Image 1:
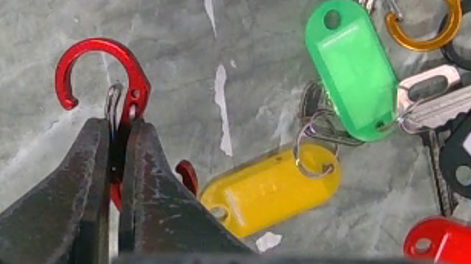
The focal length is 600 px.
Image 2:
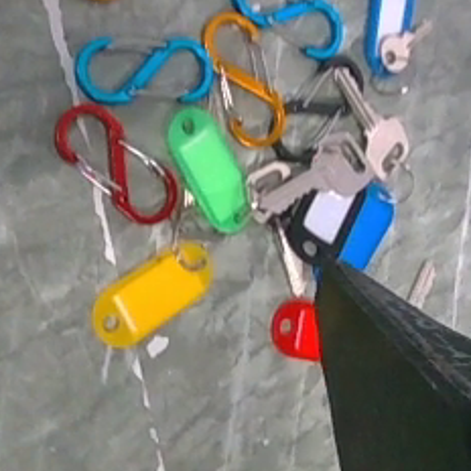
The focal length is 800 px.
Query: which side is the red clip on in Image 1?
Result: left
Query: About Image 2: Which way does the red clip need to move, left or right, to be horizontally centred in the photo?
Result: right
